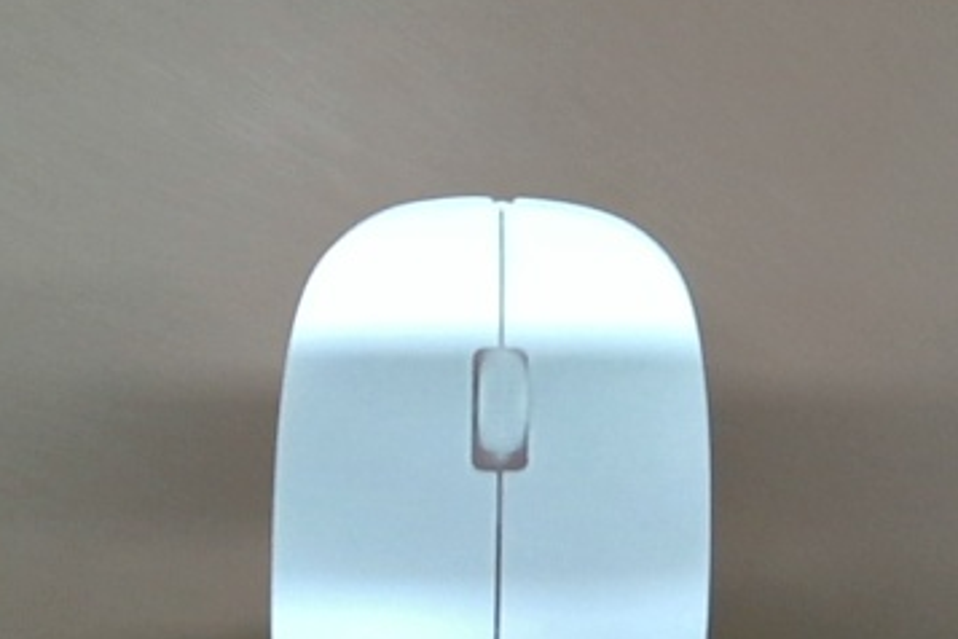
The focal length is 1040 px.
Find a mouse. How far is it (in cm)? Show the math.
Pixel: (492, 514)
Endpoints: (272, 573), (709, 573)
Apparent size = 709 − 272 = 437 px
Real size ≈ 5.8 cm
Depth = focal length × real size ÷ apparent size = 1040 × 5.8 ÷ 437 = 13.8 cm
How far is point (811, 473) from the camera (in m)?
0.252
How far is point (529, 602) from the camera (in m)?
0.137
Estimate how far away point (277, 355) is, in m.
0.232
